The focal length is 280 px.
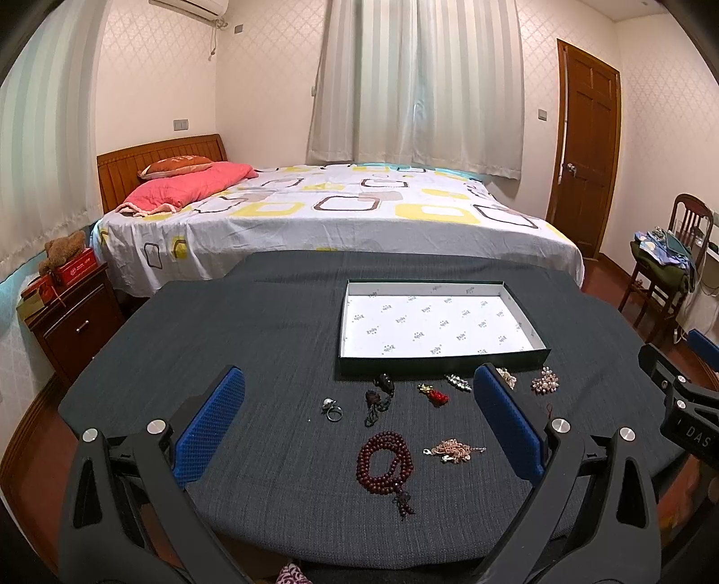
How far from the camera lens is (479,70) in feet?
4.681

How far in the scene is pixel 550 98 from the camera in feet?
4.809

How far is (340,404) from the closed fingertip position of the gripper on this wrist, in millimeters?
230

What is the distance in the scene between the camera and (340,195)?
1.072 meters

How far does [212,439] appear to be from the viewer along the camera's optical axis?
7.6 cm

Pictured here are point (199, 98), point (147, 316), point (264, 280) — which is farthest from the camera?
point (199, 98)

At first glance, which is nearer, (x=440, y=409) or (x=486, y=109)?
(x=440, y=409)

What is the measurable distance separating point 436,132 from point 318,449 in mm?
2072

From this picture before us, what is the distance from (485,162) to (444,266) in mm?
1628

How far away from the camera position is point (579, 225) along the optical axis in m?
1.956

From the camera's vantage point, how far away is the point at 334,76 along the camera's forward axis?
1606 millimetres

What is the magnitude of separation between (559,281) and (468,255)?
289mm

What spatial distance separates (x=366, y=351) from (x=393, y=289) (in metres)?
0.169

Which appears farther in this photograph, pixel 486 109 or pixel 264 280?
pixel 486 109

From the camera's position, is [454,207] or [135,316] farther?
[454,207]

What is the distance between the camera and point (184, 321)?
0.460 metres

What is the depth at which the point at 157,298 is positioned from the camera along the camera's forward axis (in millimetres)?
528

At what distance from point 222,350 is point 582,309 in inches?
29.94

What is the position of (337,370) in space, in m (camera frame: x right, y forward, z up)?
(-0.031, 0.380, -0.114)

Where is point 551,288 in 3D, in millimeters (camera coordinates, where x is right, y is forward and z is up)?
(503, 601, 4)

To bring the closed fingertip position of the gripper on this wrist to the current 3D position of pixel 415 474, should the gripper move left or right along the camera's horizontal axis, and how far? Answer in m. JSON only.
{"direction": "right", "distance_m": 0.060}

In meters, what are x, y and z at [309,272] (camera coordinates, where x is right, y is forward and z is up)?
(-0.120, 0.655, 0.042)

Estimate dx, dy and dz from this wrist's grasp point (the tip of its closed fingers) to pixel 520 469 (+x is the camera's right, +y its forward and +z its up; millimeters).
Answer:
(50, -69, -21)

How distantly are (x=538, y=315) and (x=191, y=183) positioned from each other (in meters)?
1.525

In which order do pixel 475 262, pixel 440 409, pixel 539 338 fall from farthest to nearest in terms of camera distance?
pixel 475 262 → pixel 539 338 → pixel 440 409

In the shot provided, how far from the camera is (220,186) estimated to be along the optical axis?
132.6cm

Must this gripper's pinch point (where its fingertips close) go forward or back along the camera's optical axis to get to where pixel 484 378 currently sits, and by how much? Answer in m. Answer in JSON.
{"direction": "back", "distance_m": 0.033}
